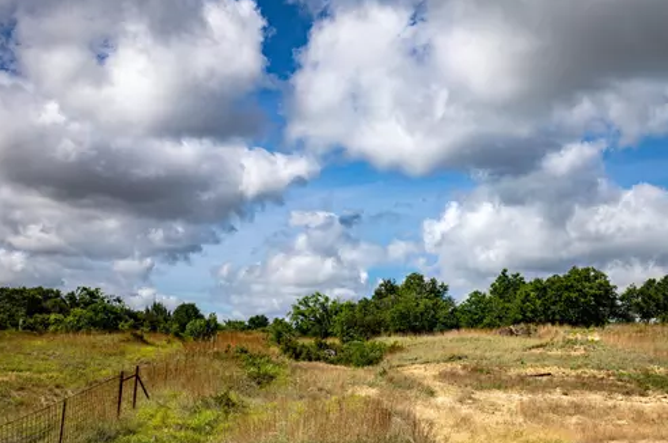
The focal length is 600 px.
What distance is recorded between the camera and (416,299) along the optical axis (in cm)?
7205

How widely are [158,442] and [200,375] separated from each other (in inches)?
285

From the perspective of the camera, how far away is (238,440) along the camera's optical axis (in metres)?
10.6

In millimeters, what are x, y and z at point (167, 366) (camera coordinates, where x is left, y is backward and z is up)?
(5277, -19261, -4604)

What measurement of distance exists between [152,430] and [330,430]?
407 cm

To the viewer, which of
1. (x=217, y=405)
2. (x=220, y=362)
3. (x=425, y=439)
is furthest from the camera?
(x=220, y=362)

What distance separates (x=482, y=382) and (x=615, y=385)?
5526 mm

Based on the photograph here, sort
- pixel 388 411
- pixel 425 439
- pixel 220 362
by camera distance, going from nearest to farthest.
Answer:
pixel 425 439, pixel 388 411, pixel 220 362

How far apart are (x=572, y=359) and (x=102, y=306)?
101ft

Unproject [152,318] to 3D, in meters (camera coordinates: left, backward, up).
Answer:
(14.86, -49.92, -8.00)

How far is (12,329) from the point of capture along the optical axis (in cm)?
3418

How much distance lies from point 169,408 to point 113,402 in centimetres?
138

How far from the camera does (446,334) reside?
53111 millimetres

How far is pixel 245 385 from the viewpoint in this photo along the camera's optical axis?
19.3 m

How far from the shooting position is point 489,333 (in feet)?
174

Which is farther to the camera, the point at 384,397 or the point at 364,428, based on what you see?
the point at 384,397

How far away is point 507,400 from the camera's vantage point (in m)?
22.1

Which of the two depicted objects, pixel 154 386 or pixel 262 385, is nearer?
pixel 154 386

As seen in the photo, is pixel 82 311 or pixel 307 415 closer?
pixel 307 415

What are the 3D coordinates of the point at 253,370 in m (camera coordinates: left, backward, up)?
(2.94, -22.03, -5.44)

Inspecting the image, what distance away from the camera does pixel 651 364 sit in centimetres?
3046

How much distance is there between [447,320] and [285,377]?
48.4 m

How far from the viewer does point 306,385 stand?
65.2ft
